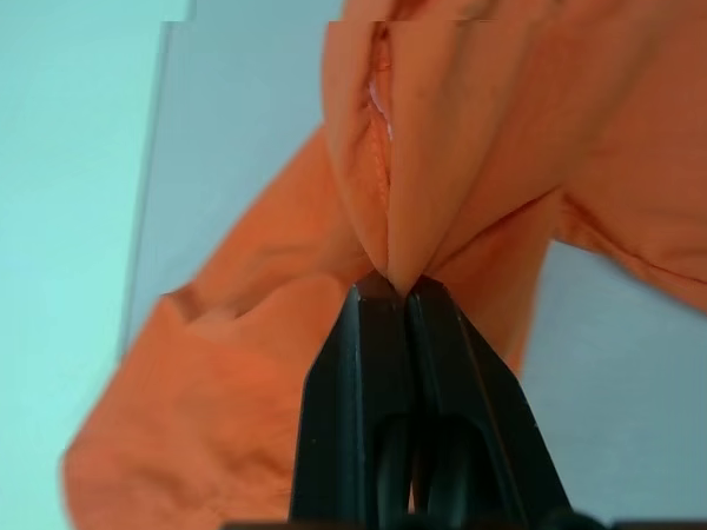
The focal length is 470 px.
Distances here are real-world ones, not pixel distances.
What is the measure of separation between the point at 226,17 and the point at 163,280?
6.22 inches

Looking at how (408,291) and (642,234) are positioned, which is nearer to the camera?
(408,291)

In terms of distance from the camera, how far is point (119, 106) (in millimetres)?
279

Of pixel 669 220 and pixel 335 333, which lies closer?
pixel 335 333

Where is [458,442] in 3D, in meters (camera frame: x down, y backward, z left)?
(0.023, -0.062, -0.014)

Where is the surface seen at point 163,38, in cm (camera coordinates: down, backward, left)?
(-14.0, -28.1, 11.7)

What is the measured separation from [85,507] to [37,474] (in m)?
0.053

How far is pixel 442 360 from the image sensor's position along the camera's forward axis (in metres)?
0.068

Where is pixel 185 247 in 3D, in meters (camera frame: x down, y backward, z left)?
(-0.009, -0.241, 0.088)

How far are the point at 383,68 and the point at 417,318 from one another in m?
0.047

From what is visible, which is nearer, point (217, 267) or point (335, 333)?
point (335, 333)

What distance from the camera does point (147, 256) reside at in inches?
9.74

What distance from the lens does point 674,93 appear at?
0.153m

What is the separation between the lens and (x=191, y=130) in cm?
25.8

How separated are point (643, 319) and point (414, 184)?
0.444 feet

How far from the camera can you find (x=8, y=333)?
265mm

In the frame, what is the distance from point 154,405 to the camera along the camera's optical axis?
193 millimetres

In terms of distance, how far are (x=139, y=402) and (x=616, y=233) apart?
7.68 inches

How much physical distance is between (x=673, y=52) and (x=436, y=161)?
0.124 meters

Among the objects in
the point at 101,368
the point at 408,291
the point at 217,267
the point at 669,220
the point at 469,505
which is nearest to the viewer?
the point at 469,505

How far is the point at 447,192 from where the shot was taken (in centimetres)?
8.3

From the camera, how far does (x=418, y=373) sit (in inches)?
2.69

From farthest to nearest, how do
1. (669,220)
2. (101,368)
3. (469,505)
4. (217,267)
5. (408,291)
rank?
(101,368)
(217,267)
(669,220)
(408,291)
(469,505)
